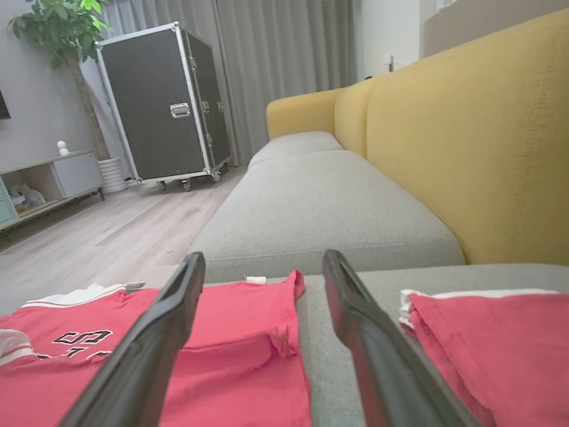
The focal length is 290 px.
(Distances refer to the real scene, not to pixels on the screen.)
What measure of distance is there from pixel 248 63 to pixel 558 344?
138.65 inches

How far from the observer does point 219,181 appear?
2.809 meters

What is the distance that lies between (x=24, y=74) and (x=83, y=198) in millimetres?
1176

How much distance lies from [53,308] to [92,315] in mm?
87

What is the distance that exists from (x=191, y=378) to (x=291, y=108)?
8.511ft

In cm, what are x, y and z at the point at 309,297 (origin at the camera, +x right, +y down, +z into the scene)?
(2.9, 10.0, 34.4)

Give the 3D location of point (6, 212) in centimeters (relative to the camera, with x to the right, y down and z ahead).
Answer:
(-183.0, -1.4, 174.7)

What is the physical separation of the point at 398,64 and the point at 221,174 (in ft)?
6.259

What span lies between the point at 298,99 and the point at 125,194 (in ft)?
6.242

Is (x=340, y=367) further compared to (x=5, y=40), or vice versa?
(x=5, y=40)

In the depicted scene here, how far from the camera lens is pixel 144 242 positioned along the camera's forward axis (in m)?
1.566

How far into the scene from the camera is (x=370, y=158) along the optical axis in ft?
4.610

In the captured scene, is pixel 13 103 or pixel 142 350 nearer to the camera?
pixel 142 350

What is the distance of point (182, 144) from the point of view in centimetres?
246.6

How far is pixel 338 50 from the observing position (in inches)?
125.65

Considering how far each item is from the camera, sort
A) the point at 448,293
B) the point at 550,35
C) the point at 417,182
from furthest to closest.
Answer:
1. the point at 417,182
2. the point at 550,35
3. the point at 448,293

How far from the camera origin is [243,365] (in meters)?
0.230

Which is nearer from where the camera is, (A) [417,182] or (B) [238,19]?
(A) [417,182]

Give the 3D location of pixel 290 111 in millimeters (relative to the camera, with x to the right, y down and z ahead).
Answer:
(48, -871, 2607)

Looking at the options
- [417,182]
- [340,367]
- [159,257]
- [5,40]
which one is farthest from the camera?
[5,40]

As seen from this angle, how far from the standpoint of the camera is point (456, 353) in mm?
198

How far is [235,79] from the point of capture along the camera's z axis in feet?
10.792

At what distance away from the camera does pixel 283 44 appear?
317.7cm
